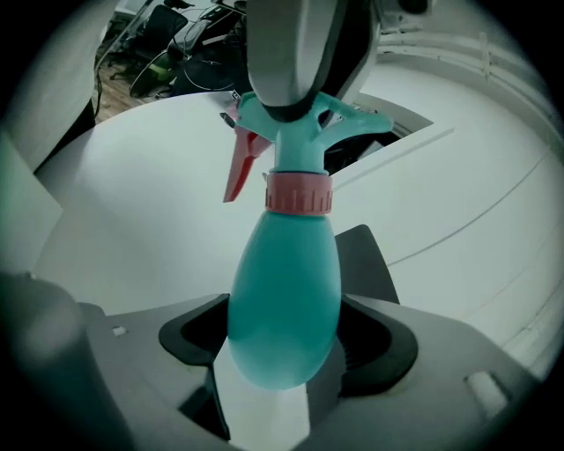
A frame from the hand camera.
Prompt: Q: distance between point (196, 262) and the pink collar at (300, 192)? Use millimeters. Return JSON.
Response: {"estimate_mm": 206}

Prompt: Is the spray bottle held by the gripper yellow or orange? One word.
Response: Teal

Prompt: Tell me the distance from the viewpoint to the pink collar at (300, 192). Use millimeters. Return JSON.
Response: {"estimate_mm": 68}

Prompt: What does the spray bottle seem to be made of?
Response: It seems to be made of plastic.

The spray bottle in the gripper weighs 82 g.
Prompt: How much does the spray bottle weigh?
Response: The spray bottle weighs 82 g.

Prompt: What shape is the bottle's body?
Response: Rounded, like a teardrop

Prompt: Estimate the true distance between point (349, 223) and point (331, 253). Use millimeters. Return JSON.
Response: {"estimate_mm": 578}

